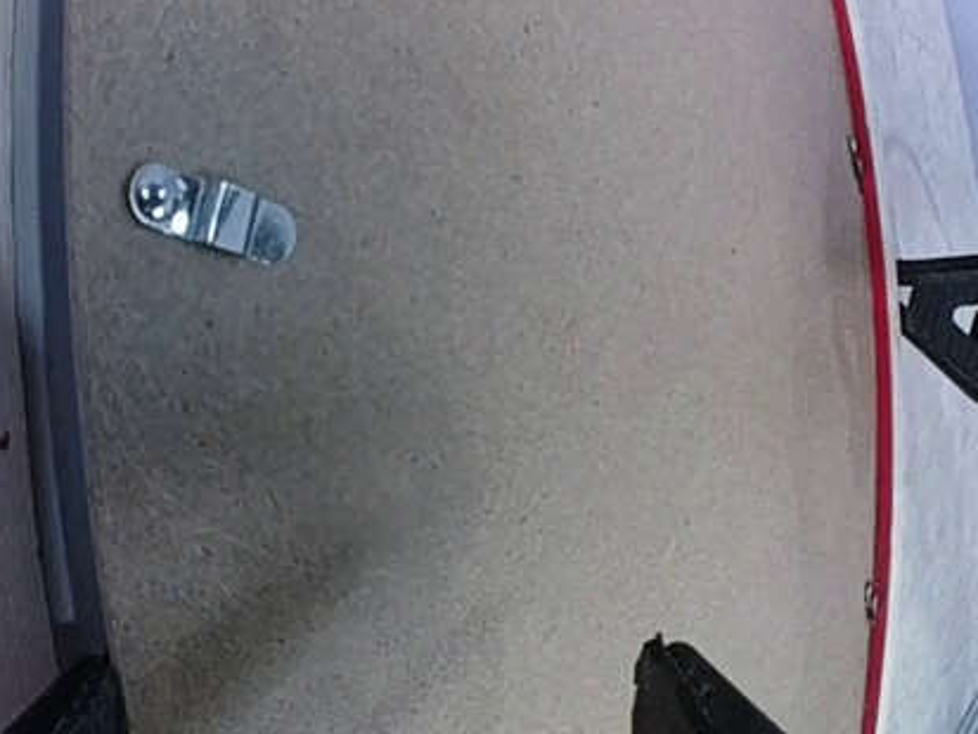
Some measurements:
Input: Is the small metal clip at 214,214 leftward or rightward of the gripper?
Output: left
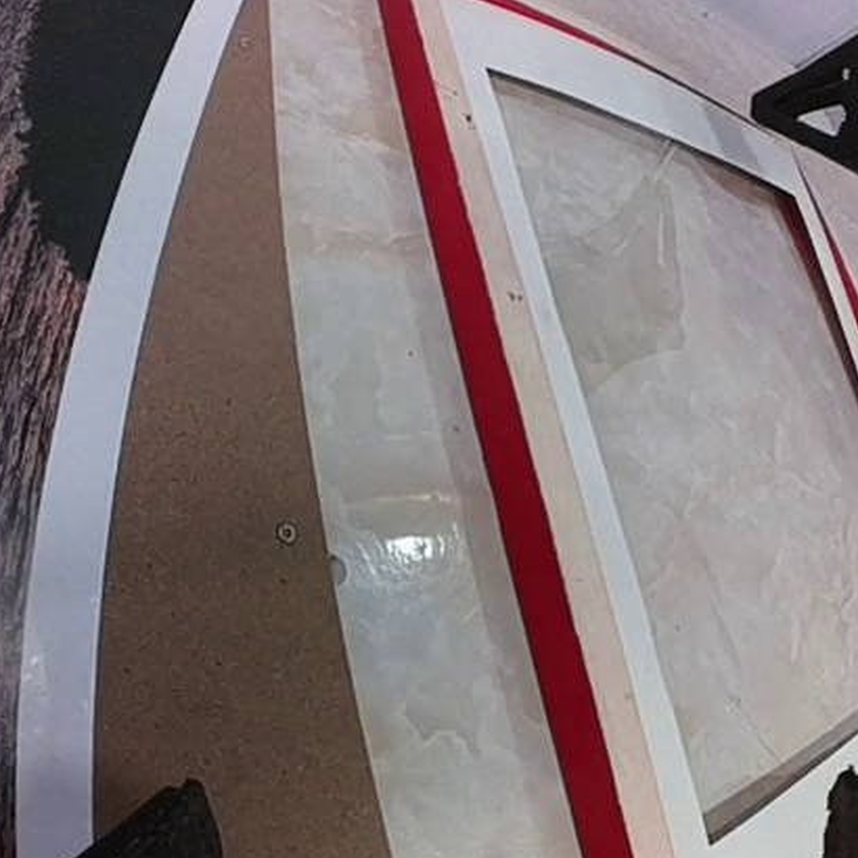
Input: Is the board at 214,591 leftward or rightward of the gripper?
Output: left
